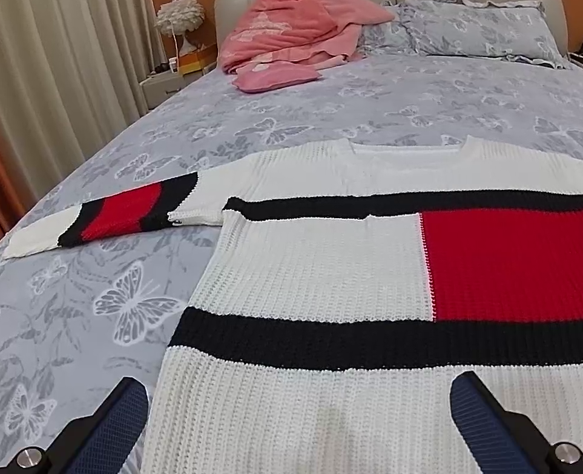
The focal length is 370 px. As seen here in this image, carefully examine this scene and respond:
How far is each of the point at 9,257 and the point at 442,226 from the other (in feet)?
2.07

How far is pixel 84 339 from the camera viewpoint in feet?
1.05

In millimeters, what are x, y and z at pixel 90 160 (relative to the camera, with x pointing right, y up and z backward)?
(-483, 192, -796)

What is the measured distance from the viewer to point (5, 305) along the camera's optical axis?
386 mm

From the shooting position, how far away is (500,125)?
1.987ft

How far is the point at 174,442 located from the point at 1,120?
1376 millimetres

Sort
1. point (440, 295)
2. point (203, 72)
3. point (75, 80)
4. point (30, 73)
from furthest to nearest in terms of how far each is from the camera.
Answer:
1. point (203, 72)
2. point (75, 80)
3. point (30, 73)
4. point (440, 295)

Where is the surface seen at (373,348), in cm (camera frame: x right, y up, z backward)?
(6.1, -8.2, -26.4)

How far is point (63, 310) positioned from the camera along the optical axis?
361mm

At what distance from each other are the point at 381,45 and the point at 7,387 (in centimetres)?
150.4

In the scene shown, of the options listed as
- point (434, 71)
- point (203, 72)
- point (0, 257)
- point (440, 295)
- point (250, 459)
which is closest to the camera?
point (250, 459)

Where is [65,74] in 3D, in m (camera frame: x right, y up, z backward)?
(-1.001, 0.748, -1.330)

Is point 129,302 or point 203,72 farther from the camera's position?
point 203,72

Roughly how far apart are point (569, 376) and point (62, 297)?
51.1 cm

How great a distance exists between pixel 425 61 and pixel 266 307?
1163 millimetres

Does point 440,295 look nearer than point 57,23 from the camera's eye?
Yes

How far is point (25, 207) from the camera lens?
1.14 metres

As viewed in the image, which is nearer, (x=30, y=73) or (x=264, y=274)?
(x=264, y=274)

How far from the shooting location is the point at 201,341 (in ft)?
0.95

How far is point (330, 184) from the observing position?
476 mm

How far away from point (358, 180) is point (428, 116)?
1.030 feet

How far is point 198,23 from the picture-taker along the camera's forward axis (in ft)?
6.16

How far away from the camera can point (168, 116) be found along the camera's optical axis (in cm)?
95.9
